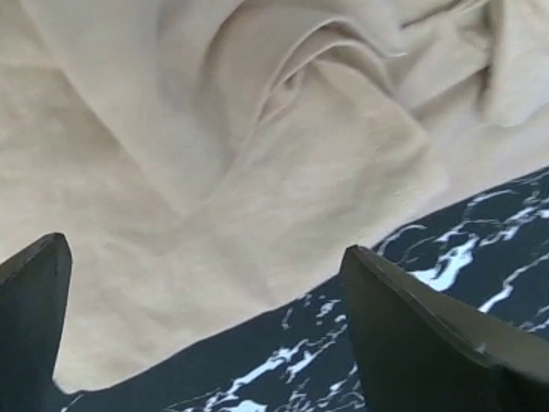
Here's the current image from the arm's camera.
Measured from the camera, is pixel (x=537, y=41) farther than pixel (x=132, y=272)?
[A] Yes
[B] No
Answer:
[A] Yes
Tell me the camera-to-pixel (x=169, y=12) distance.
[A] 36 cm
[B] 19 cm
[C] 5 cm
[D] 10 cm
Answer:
[B] 19 cm
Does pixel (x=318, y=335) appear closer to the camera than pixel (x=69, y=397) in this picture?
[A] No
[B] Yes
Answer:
[A] No
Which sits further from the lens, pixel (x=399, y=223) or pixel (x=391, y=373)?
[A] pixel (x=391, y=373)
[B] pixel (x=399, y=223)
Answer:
[B] pixel (x=399, y=223)
